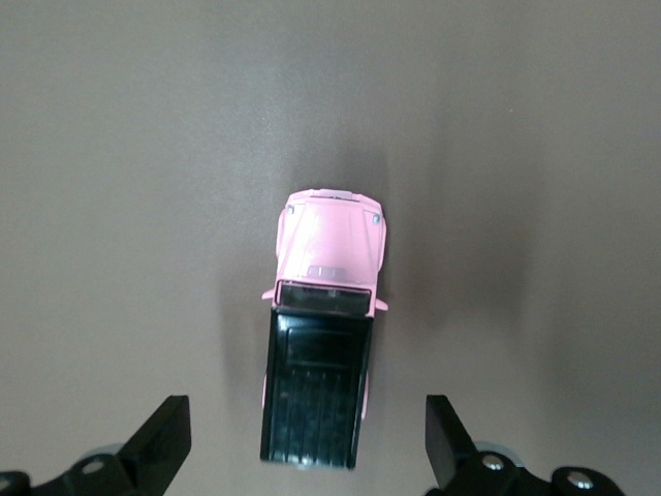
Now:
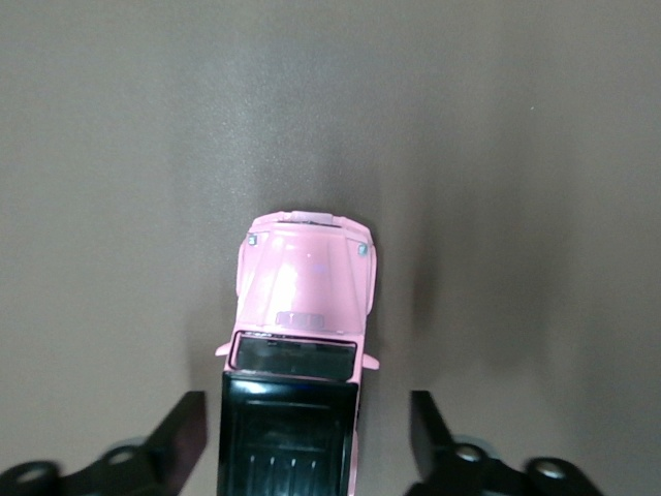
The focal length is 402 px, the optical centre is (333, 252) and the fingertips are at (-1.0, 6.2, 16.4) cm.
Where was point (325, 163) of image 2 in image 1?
[345, 152]
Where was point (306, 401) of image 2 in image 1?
[334, 329]
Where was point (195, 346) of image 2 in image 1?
[236, 300]
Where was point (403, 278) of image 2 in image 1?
[405, 245]
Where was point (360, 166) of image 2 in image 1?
[373, 155]
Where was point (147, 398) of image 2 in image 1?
[195, 341]
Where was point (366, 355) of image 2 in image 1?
[378, 300]
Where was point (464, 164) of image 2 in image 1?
[455, 154]
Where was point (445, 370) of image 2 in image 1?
[439, 319]
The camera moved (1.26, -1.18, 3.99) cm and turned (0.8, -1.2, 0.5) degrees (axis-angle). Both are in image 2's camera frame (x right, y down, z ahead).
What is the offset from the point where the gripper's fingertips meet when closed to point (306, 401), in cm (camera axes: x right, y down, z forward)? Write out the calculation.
Match in image 1: (334, 329)
Lens distortion: small
Without the rotation = (334, 329) rotated by (-0.8, 1.2, -0.5) degrees = (343, 335)
Disparity in y = 335 − 401 = -66 px
Pixels from centre = 335 − 252 = 83 px
Depth = (focal length × move down − pixels from centre × move ahead) / disparity = (402 × (-1.18) − 83 × 3.99) / (-66) = (-474.36 − 331.17) / (-66) = -805.53 / (-66) = 12.2 cm
Right of the camera = (x − centre x) × depth / focal length = (306 − 333) × 12.2 / 402 = -0.8 cm
Down from the camera = (y − centre y) × depth / focal length = (401 − 252) × 12.2 / 402 = 4.5 cm
From the fingertips = (right, down, depth) − fingertips = (-0.8, 4.5, 12.2) − (-1.0, 6.2, 16.4) = (0.2, -1.7, -4.2) cm
Between the fingers? no
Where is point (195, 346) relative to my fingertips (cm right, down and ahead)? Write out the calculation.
Match in image 1: (236, 300)
Lens distortion: small
Without the rotation = (236, 300) rotated by (-0.8, 1.2, -0.5) degrees = (245, 306)
Disparity in x = 245 − 195 = 50 px
Pixels from centre = 245 − 333 = -88 px
Depth = (focal length × move right − pixels from centre × move ahead) / disparity = (402 × 1.26 − (-88) × 3.99) / 50 = (506.52 − (-351.12)) / 50 = 857.64 / 50 = 17.2 cm
Right of the camera = (x − centre x) × depth / focal length = (195 − 333) × 17.2 / 402 = -5.9 cm
Down from the camera = (y − centre y) × depth / focal length = (346 − 252) × 17.2 / 402 = 4.0 cm
From the fingertips = (right, down, depth) − fingertips = (-5.9, 4.0, 17.2) − (-1.0, 6.2, 16.4) = (-4.9, -2.2, 0.8) cm
Between the fingers? no
